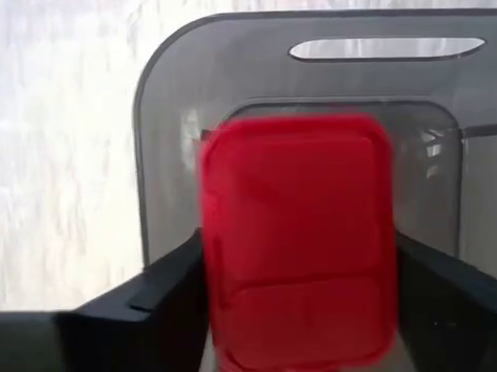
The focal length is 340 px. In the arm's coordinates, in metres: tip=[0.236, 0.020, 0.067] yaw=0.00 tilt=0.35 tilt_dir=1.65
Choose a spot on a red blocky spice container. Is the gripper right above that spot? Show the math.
Red blocky spice container: at (294, 205)
Where the gripper would land: (296, 246)
Offset right in the picture ≈ -0.002 m
Offset up in the picture ≈ 0.014 m
Picture right, in the arm's axes = (cos(yaw), sin(yaw)) = (cos(0.00), sin(0.00)) = (1.000, 0.000)
Picture up, in the arm's axes = (-sin(yaw), cos(yaw)) = (0.000, 1.000)
Move = offset right × picture right + offset up × picture up = -0.002 × (1.000, 0.000) + 0.014 × (0.000, 1.000) = (-0.002, 0.014) m
Goal = tip + move = (0.236, 0.020) + (-0.002, 0.014) = (0.234, 0.034) m
Distance to move = √((-0.002)² + 0.014²) = 0.014 m
Lined up (within 0.02 m)? 0.014 < 0.02, so yes
